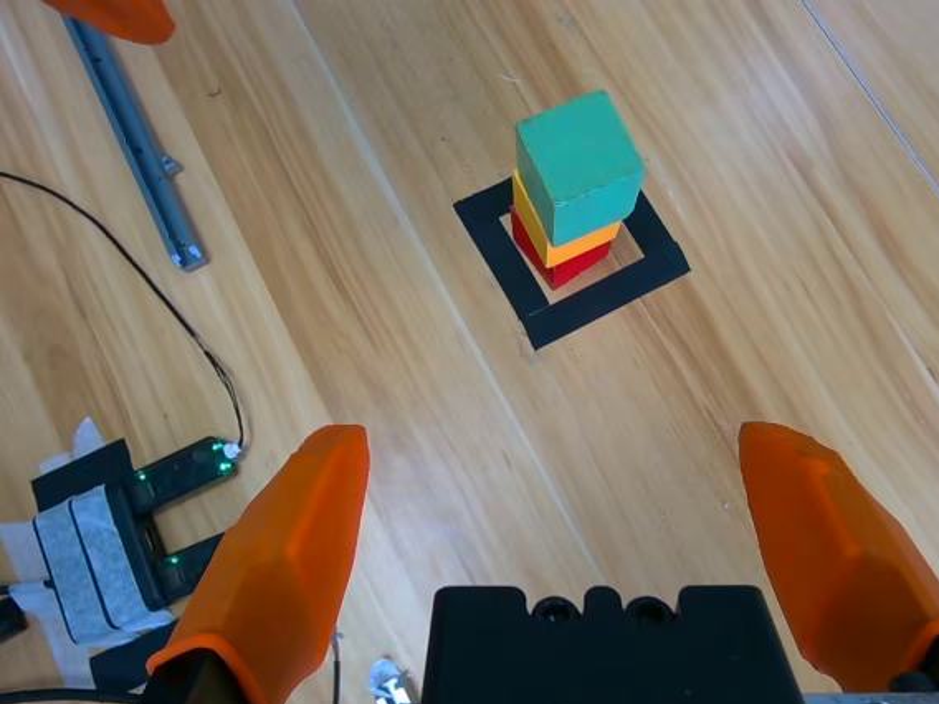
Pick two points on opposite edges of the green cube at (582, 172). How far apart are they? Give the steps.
Actual size ≈ 5.2 cm
Opposite edges: (555, 108), (605, 225)
Apparent size = √((605 - 555)² + (225 - 108)²) = 127 px
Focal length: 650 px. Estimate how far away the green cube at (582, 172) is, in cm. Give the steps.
Distance = focal length · actual size / apparent size = 650 · 5.2 / 127 = 26.6 cm
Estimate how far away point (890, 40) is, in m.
0.398
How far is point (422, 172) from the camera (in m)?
0.387
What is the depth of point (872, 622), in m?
0.100
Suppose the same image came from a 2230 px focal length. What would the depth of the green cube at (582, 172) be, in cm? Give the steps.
Distance = focal length · actual size / apparent size = 2230 · 5.2 / 127 = 91.3 cm
